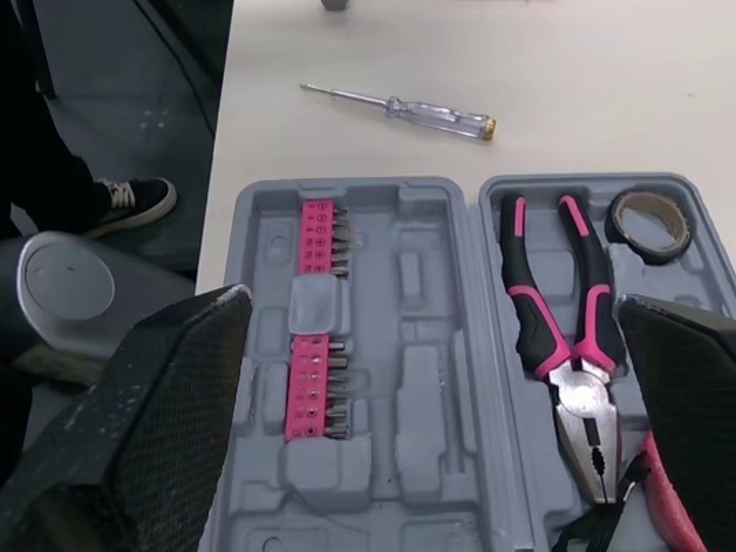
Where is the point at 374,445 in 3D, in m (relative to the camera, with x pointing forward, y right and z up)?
(0.223, 0.002, -0.070)

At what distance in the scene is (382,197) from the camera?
0.288 meters

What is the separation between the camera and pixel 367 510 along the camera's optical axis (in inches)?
8.41

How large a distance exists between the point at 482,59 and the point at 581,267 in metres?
0.178

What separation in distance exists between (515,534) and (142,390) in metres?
0.180

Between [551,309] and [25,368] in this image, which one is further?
[25,368]

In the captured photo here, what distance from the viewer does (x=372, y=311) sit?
25.8 centimetres

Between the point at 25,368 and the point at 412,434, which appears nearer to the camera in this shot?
the point at 412,434

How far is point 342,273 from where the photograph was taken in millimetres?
265

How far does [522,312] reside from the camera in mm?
246

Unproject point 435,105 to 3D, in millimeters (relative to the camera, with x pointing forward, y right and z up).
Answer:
(340, 43, 109)

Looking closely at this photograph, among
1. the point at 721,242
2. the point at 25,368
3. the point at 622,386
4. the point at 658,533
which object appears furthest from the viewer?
the point at 25,368

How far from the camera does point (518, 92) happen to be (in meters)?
0.343

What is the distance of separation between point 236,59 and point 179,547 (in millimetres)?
361

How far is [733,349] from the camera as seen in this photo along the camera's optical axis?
2.63 inches

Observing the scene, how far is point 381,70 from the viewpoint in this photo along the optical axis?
0.359m

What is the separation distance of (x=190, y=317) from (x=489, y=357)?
0.177 meters

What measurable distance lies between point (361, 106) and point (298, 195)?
9.1cm

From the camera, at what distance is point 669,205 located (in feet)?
0.906

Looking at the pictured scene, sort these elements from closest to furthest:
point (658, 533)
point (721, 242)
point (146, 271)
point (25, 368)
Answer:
point (658, 533), point (721, 242), point (25, 368), point (146, 271)

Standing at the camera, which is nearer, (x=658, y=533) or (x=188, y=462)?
(x=188, y=462)

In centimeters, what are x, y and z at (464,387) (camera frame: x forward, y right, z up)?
(22.9, 4.1, -4.8)

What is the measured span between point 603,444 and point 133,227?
1.193 metres
